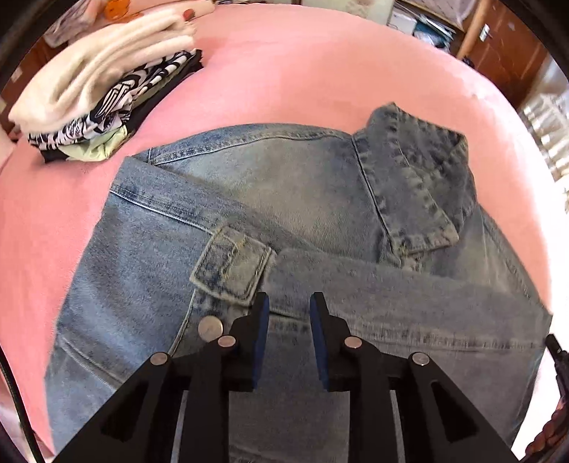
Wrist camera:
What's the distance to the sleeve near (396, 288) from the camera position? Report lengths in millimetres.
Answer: I'd estimate 154 millimetres.
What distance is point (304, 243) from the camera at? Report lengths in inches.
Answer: Its depth is about 6.4 inches.
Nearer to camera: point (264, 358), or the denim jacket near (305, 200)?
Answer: Looks like point (264, 358).
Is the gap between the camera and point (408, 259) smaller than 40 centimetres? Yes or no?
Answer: Yes
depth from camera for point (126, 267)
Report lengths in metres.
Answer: Maybe 0.147 metres.
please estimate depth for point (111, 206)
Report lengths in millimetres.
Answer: It's about 175 millimetres away.
